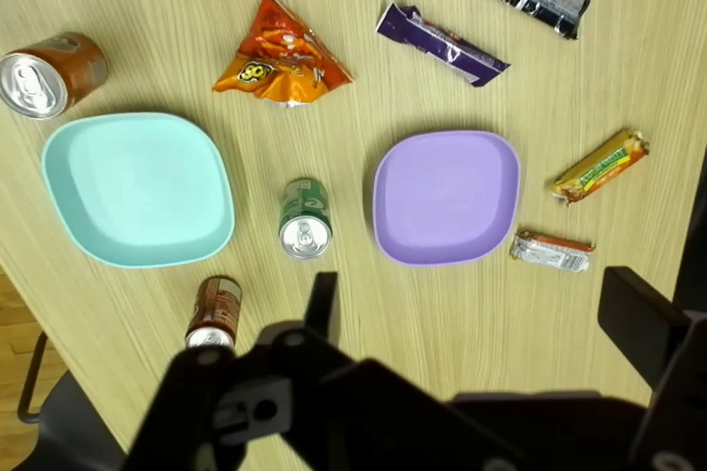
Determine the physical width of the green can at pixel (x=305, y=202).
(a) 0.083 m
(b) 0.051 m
b
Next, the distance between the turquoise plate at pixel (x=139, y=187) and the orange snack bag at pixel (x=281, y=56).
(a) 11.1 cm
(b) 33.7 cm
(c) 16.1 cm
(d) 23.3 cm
d
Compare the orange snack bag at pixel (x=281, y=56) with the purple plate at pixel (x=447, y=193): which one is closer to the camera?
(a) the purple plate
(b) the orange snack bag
b
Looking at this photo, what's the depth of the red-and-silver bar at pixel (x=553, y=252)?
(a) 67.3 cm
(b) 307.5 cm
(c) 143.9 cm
a
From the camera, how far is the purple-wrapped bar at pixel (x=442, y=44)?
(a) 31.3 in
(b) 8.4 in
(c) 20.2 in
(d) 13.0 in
c
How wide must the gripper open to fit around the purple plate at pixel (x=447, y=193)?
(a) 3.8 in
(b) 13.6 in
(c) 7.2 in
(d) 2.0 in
c
